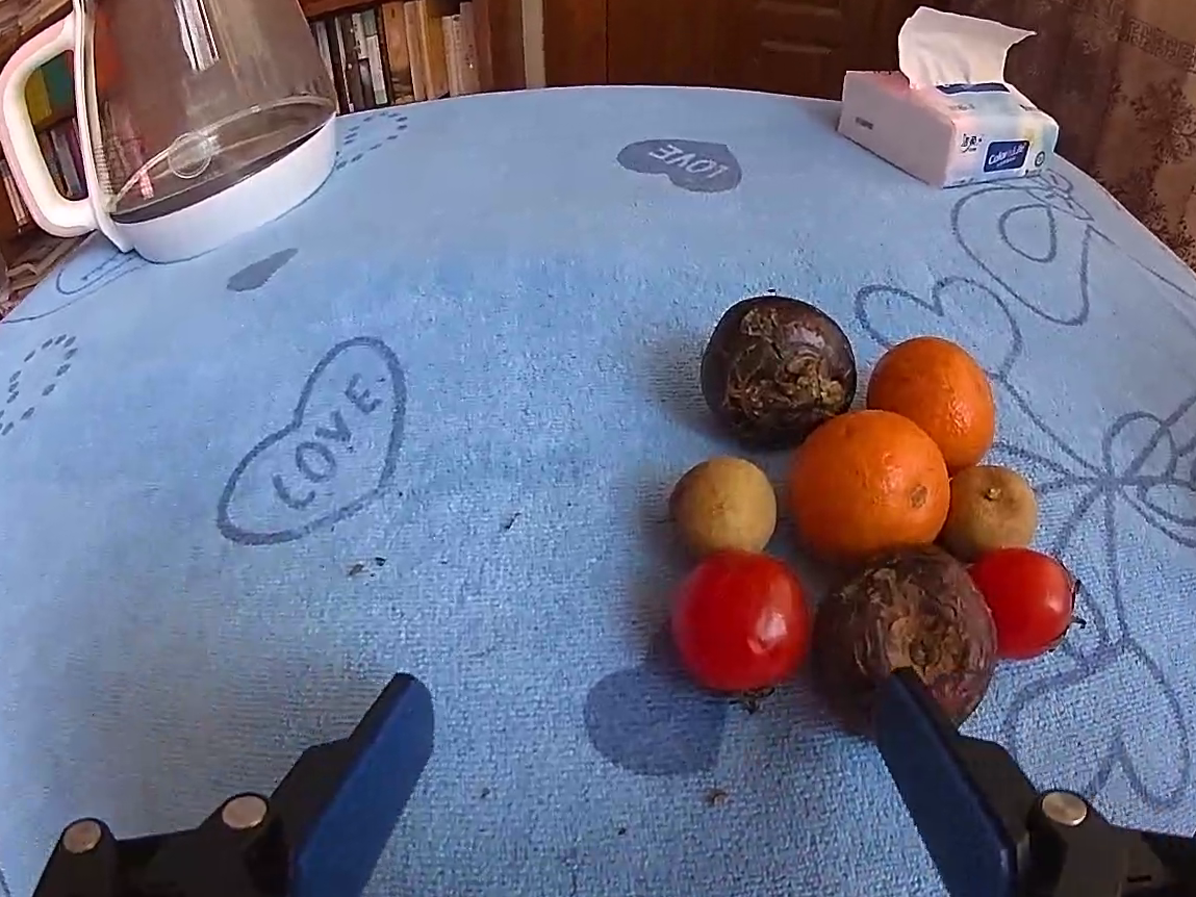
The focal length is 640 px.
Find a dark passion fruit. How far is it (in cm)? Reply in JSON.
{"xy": [778, 368], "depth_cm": 15.9}
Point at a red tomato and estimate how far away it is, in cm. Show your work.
Pixel: (738, 613)
Edges: (719, 552), (760, 687)
Apparent size = √((760 - 719)² + (687 - 552)²) = 141 px
Real size ≈ 2.9 cm
Depth = focal length × real size / apparent size = 640 × 2.9 / 141 = 13.2 cm
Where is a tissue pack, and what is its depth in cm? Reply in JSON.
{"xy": [951, 133], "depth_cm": 27.9}
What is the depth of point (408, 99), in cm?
97.3
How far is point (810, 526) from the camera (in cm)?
14.2
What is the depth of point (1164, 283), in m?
0.27
